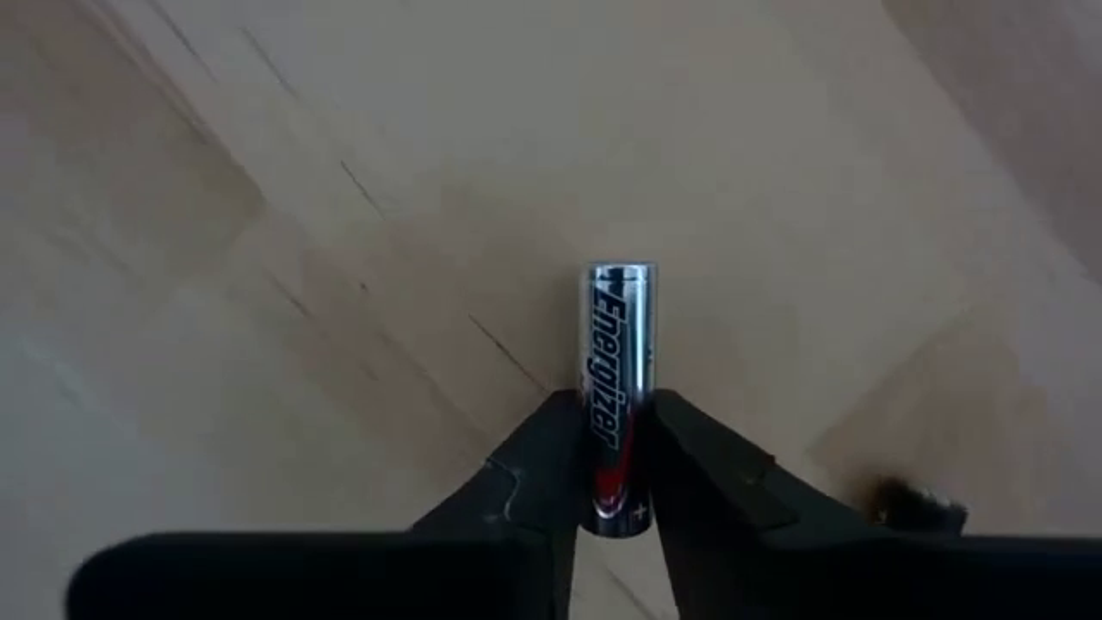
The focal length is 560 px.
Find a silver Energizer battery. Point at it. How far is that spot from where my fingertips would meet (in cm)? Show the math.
Where the fingertips would meet: at (608, 410), depth ≈ 10.9 cm
Silver Energizer battery: at (619, 395), depth ≈ 8.8 cm
Forward = object depth − fingertip depth = 8.8 − 10.9 = -2.1 cm
Right of the fingertips ≈ 0.0 cm
Down from the fingertips ≈ -0.6 cm
Total distance = √(forward² + right² + down²) = √((-2.1)² + 0.0² + (-0.6)²) = 2.2 cm
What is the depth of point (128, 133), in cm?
9.6
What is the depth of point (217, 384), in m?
0.103
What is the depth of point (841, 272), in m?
0.110
